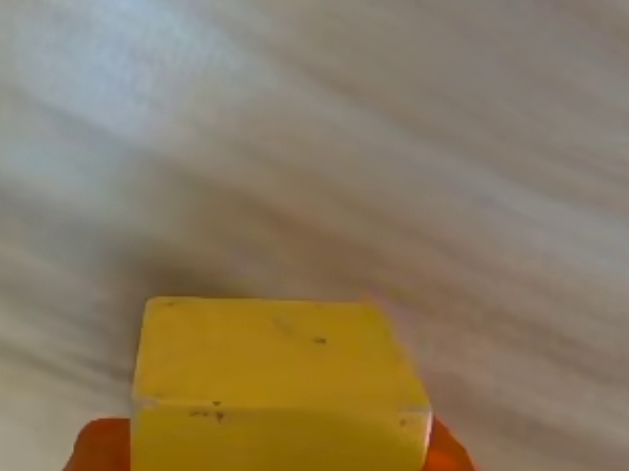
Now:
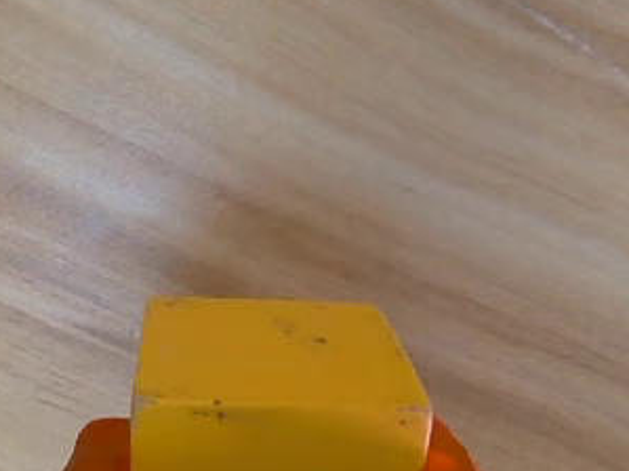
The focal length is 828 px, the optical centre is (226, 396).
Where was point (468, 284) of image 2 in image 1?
[551, 315]
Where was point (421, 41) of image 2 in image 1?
[516, 13]
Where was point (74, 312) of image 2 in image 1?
[71, 343]
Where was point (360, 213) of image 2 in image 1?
[424, 230]
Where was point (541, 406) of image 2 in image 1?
[627, 451]
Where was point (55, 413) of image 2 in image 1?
[52, 453]
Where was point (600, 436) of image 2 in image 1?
out of view
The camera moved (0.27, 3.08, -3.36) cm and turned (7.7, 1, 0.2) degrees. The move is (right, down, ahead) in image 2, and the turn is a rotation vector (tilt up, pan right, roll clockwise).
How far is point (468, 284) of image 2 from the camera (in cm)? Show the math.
In image 1: (551, 315)
Lens distortion: small
With the camera's turn undone = (551, 315) rotated by (-7.7, -1, -0.2) degrees = (533, 426)
Disparity in y = 426 − 284 = 142 px
Pixels from centre = 426 − 396 = 30 px
Depth = (focal length × move down − pixels from centre × move ahead) / disparity = (828 × 3.08 − 30 × (-3.36)) / 142 = (2550.24 − (-100.8)) / 142 = 2651.04 / 142 = 18.7 cm
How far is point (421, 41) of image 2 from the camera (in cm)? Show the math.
In image 1: (516, 13)
Lens distortion: small
With the camera's turn undone = (516, 13) rotated by (-7.7, -1, -0.2) degrees = (485, 142)
Disparity in y = 142 − 41 = 101 px
Pixels from centre = 142 − 396 = -254 px
Depth = (focal length × move down − pixels from centre × move ahead) / disparity = (828 × 3.08 − (-254) × (-3.36)) / 101 = (2550.24 − 853.44) / 101 = 1696.8 / 101 = 16.8 cm
